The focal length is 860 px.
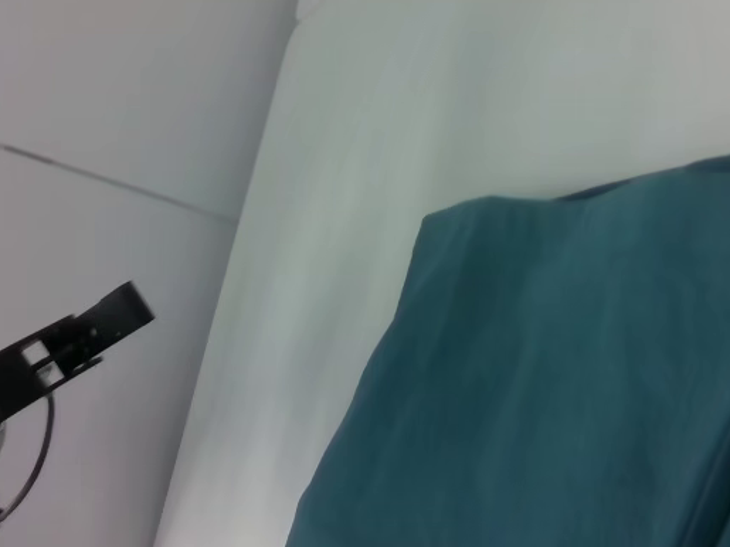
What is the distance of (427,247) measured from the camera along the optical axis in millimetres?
420

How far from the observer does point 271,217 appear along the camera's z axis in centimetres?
75.9

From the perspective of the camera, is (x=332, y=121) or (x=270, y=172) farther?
(x=270, y=172)

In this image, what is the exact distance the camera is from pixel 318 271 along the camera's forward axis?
610 mm

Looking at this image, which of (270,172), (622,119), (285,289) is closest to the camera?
(622,119)

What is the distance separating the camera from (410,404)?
39.7 centimetres

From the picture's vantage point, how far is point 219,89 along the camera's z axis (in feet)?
2.99

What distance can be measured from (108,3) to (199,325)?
0.34 meters

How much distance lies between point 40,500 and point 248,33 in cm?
51.3

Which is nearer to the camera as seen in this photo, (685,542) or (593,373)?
(685,542)

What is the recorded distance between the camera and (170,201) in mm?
904

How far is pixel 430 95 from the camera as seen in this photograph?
0.51 metres

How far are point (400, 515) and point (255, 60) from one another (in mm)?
659

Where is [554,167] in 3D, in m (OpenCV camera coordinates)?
(0.082, -0.045, 0.367)

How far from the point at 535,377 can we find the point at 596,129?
10.5 cm

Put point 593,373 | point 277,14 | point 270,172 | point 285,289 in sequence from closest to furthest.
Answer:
point 593,373, point 285,289, point 270,172, point 277,14

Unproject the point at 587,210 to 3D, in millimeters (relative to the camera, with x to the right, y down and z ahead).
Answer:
(82, -23, 315)

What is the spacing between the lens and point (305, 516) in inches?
17.66

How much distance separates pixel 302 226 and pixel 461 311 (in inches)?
12.05

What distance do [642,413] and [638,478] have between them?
20 mm

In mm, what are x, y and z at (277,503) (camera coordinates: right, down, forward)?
(-57, 149, 563)

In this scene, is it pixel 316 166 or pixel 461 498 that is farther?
pixel 316 166

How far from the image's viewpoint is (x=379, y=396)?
1.392ft
